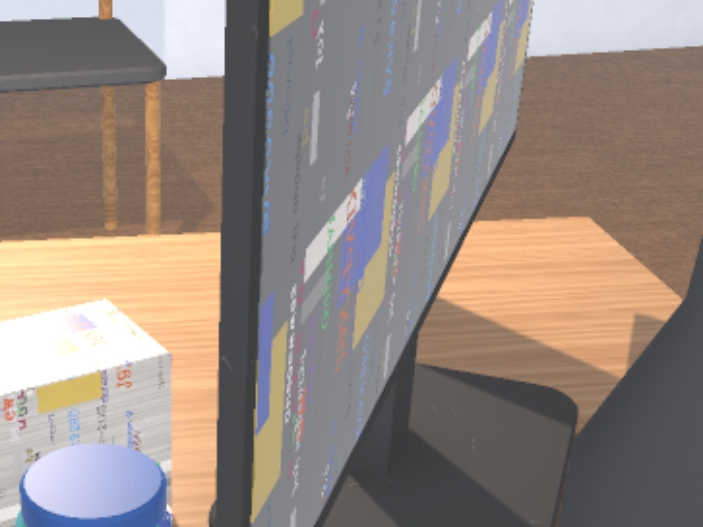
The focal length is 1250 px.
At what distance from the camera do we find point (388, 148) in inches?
18.55

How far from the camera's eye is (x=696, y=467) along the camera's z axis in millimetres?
327

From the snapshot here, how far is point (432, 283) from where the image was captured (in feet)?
2.113

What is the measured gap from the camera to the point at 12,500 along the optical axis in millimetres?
578
